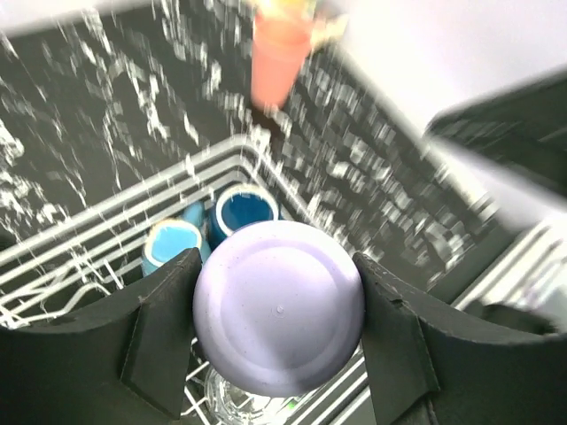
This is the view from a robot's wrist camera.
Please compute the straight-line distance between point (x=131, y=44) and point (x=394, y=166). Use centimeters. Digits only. 49.8
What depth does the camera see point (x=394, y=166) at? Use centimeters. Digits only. 60.3
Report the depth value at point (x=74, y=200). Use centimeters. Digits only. 45.8
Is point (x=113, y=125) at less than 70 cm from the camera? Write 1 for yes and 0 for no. 1
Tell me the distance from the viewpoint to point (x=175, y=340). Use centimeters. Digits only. 10.7
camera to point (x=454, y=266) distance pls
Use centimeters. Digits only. 54.8
